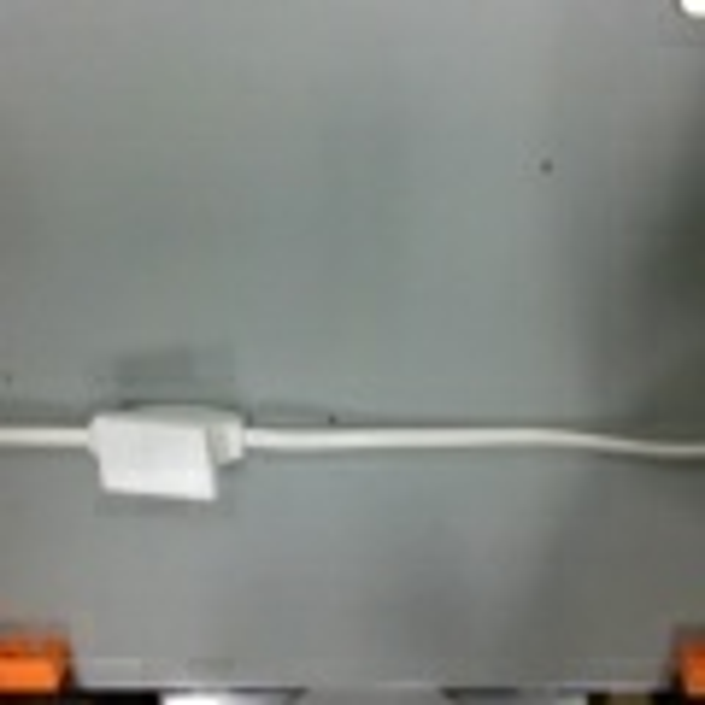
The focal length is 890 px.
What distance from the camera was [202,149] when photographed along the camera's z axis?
0.306 m

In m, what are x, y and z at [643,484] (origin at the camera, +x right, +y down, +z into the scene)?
(0.105, 0.042, 0.357)

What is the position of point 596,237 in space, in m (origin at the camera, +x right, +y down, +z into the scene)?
(0.076, -0.051, 0.318)

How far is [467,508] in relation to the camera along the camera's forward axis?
0.362m

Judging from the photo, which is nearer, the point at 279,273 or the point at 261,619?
the point at 279,273

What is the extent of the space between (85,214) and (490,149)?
0.471 feet

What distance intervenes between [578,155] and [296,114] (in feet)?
0.319

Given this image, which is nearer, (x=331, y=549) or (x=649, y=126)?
(x=649, y=126)

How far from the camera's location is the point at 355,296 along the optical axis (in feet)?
1.070

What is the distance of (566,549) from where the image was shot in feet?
1.210

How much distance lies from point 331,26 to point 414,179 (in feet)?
0.183

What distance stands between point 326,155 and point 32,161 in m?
0.101

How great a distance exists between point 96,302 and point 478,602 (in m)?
0.197

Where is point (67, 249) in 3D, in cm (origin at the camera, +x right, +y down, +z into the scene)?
(-11.2, -4.7, 32.1)

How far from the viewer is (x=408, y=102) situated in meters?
0.299

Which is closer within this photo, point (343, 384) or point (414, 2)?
point (414, 2)

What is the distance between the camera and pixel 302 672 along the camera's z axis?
39.2 centimetres

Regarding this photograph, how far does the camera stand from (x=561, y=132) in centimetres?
30.4

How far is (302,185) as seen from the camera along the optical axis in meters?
0.311

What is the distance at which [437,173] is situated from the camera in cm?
30.9

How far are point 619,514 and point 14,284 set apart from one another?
24.9cm
